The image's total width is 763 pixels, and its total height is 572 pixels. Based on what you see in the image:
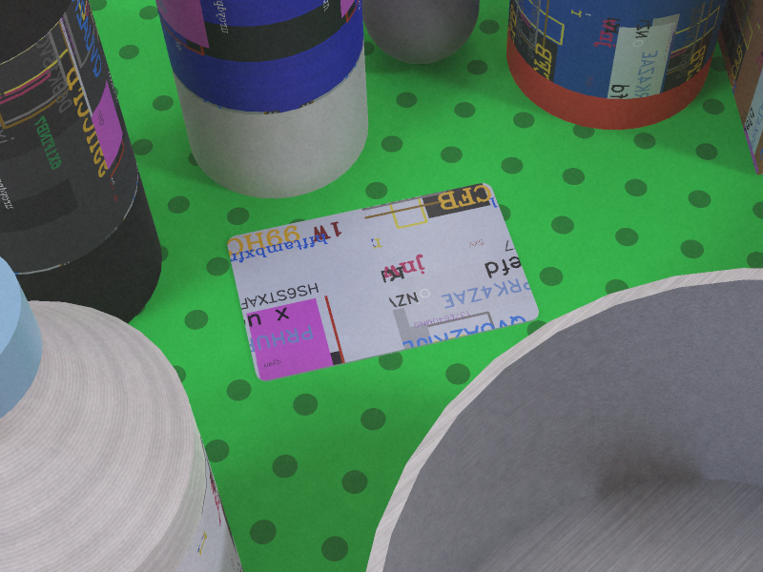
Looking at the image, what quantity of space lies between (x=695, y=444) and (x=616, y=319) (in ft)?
0.238

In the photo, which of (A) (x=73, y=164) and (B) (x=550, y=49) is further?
(B) (x=550, y=49)

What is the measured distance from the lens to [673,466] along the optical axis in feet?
1.099

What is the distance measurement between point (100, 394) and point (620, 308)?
111 mm

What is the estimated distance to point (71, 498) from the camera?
211mm

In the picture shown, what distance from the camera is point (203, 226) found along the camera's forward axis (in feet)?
1.308

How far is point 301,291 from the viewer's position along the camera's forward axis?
383mm

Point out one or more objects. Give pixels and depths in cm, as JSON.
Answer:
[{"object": "card", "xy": [378, 281], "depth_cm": 38.4}]

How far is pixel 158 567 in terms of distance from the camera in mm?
228

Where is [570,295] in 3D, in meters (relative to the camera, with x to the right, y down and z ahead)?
(0.057, 0.003, 0.380)

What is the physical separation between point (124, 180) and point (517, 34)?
0.472 feet

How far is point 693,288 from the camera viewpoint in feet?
0.877

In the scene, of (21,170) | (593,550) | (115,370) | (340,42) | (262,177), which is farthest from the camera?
(262,177)

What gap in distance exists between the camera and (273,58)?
35.3 cm

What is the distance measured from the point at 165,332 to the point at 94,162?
0.228 ft

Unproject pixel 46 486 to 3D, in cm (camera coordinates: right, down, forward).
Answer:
(-5.5, 3.3, 20.8)

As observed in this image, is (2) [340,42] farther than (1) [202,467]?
Yes

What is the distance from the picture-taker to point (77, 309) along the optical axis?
243 mm
